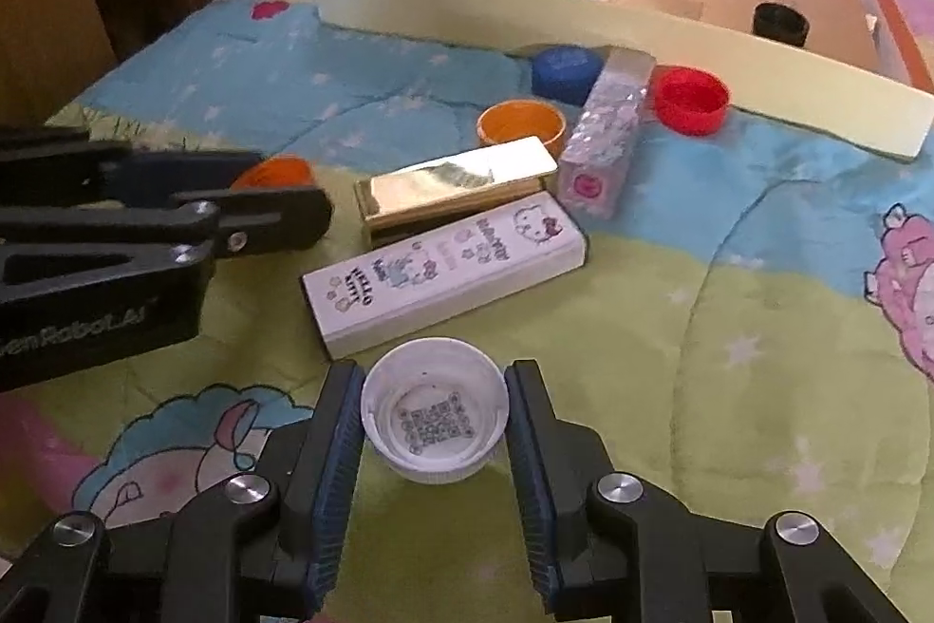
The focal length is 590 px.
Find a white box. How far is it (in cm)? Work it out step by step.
Position in the image: (389, 292)
Opposite edges: (314, 319), (576, 226)
Apparent size = sqrt((576 - 314)**2 + (319 - 226)**2) = 278 px
Real size ~ 7.6 cm
Distance from the camera = focal length * real size / apparent size = 590 * 7.6 / 278 = 16.1 cm
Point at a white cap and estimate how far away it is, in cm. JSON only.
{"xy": [431, 399], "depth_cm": 11.8}
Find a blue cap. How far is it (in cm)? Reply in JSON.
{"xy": [563, 69], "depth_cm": 22.2}
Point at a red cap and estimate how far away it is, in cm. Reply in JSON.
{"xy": [689, 99], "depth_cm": 21.5}
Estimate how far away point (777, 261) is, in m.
0.159
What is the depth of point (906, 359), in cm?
12.8
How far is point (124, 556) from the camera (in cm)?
6.4
